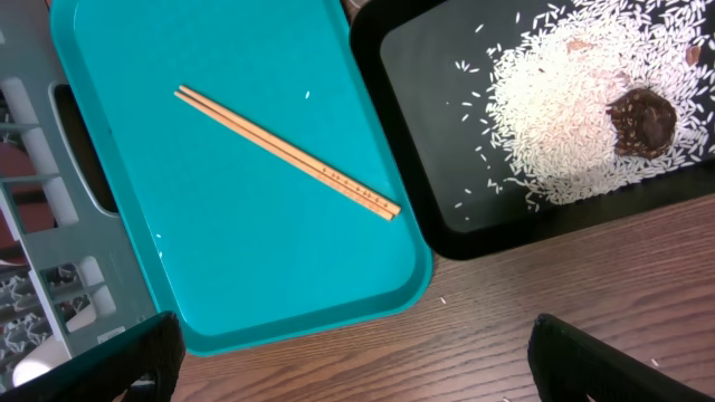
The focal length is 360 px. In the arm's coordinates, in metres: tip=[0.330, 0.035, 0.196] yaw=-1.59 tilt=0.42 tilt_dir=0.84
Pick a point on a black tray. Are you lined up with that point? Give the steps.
Black tray: at (408, 54)
Spot straight below the gripper: (438, 206)
Offset right in the picture ~ -0.027 m
Offset up in the picture ~ 0.114 m
Picture right, in the arm's axes = (cos(yaw), sin(yaw)) = (cos(-1.59), sin(-1.59)) = (-0.019, -1.000)
Picture up, in the arm's axes = (-sin(yaw), cos(yaw)) = (1.000, -0.019)
Move = offset right * picture right + offset up * picture up = -0.027 * (-0.019, -1.000) + 0.114 * (1.000, -0.019) = (0.115, 0.025) m
New position = tip + move = (0.330, 0.035) + (0.115, 0.025) = (0.445, 0.060) m
Distance to move = sqrt(0.115**2 + 0.025**2) = 0.118 m
Lined up (within 0.02 m)? 0.118 >= 0.02, so no
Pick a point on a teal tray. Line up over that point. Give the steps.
Teal tray: at (274, 262)
Spot straight below the gripper: (438, 206)
Offset right in the picture ~ -0.150 m
Offset up in the picture ~ -0.065 m
Picture right, in the arm's axes = (cos(yaw), sin(yaw)) = (cos(-1.59), sin(-1.59)) = (-0.019, -1.000)
Picture up, in the arm's axes = (-sin(yaw), cos(yaw)) = (1.000, -0.019)
Move = offset right * picture right + offset up * picture up = -0.150 * (-0.019, -1.000) + (-0.065) * (1.000, -0.019) = (-0.062, 0.151) m
New position = tip + move = (0.330, 0.035) + (-0.062, 0.151) = (0.268, 0.186) m
Distance to move = sqrt((-0.062)**2 + 0.151**2) = 0.163 m
Lined up before moving (within 0.02 m)? 0.163 >= 0.02, so no
